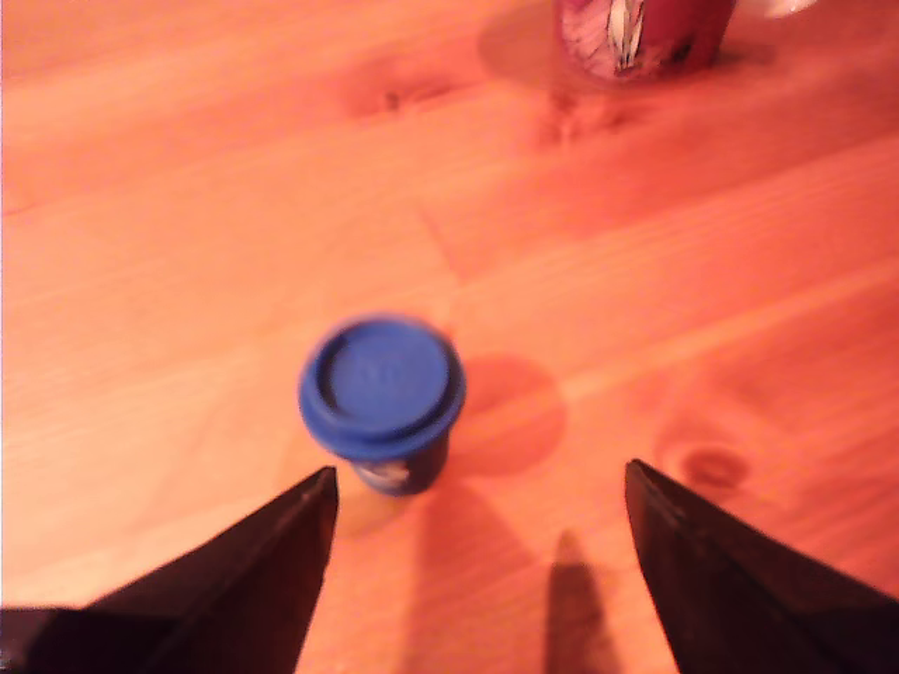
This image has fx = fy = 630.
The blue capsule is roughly 0.035 m across.
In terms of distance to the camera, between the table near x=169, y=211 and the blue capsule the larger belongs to the table.
